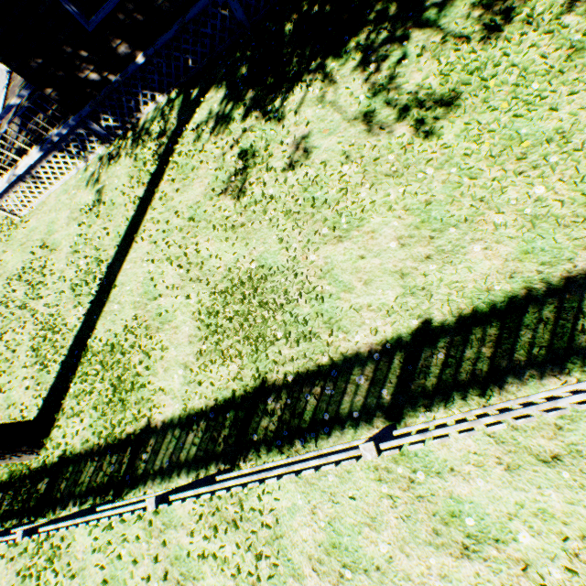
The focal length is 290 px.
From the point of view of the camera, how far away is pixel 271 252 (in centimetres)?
516

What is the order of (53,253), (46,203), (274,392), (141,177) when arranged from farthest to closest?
1. (46,203)
2. (53,253)
3. (141,177)
4. (274,392)

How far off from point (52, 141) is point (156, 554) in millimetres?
10326

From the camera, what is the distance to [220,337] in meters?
5.15

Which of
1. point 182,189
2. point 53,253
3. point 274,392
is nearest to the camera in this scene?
point 274,392

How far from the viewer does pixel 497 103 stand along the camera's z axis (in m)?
4.12

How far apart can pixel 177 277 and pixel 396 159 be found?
462 cm

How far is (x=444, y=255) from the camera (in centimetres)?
389

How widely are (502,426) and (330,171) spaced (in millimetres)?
4357

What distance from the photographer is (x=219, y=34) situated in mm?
7340

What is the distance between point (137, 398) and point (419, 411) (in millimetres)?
5003

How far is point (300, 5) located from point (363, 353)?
7.90 metres

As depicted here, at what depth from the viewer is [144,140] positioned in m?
8.15

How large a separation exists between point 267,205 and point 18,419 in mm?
8011

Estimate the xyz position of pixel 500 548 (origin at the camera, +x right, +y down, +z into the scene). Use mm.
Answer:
(2065, 2540, 2918)

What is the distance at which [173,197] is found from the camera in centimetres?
685

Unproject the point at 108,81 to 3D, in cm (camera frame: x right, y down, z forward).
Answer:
(-473, -544, 752)

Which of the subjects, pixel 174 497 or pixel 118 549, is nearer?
pixel 174 497

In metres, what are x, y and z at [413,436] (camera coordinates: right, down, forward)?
(1.02, 1.21, 2.47)

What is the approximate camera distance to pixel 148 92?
8.04 meters

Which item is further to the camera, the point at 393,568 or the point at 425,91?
the point at 425,91

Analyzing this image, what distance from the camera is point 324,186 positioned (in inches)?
199

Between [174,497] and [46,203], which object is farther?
[46,203]
